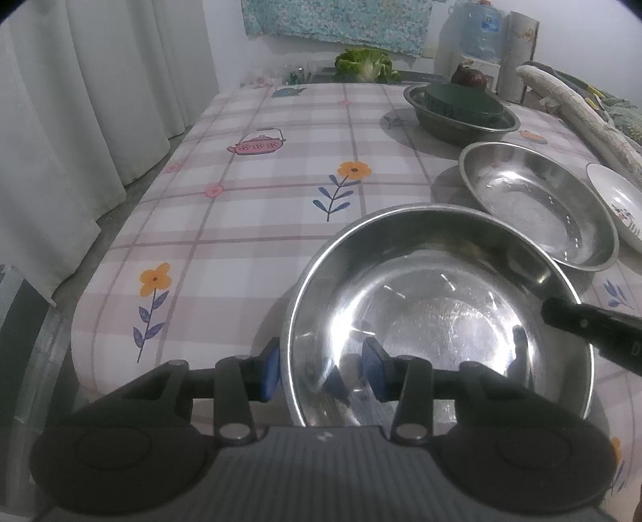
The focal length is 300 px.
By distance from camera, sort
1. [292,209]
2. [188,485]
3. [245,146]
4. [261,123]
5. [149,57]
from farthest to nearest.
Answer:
[149,57]
[261,123]
[245,146]
[292,209]
[188,485]

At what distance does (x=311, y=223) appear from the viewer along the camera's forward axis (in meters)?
0.256

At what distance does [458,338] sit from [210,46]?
1777 millimetres

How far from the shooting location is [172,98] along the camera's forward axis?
51.91 inches

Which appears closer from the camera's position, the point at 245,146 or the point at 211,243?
the point at 211,243

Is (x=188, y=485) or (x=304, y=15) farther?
(x=304, y=15)

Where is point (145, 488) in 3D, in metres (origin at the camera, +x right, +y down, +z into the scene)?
(-0.033, 0.040, 0.037)

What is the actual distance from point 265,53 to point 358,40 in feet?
2.164

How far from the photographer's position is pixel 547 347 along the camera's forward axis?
0.151 m

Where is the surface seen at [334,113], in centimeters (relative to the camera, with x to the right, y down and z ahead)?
(1.7, -24.2, 40.8)

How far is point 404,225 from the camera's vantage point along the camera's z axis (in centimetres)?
18.8

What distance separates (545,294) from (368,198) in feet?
0.583

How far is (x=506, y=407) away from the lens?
6.0 centimetres

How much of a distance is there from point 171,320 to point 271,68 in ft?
7.241

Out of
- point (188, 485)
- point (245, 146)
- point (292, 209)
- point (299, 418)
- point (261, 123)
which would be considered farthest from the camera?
point (261, 123)

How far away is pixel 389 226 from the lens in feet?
0.609

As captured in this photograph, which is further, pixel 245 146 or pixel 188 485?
pixel 245 146

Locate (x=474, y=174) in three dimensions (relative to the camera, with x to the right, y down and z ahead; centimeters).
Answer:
(16.1, -10.4, 27.7)

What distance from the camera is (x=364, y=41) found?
5.162ft

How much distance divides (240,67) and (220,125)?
1707 mm

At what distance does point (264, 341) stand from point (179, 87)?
1801mm

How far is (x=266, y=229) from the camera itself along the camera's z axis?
0.830 ft

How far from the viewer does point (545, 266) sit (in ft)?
0.530
